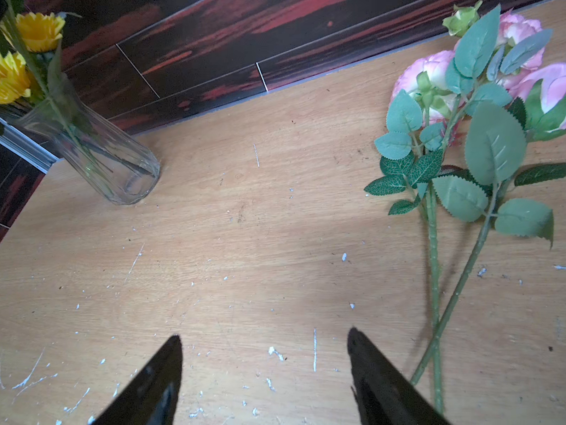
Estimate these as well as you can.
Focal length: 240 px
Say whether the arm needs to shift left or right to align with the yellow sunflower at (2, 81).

left

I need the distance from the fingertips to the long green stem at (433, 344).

16.8 centimeters

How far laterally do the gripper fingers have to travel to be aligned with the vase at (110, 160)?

23.7 centimeters left

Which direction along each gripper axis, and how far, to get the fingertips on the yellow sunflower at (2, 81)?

29.6 centimeters left, then 8.9 centimeters up, then 23.7 centimeters forward

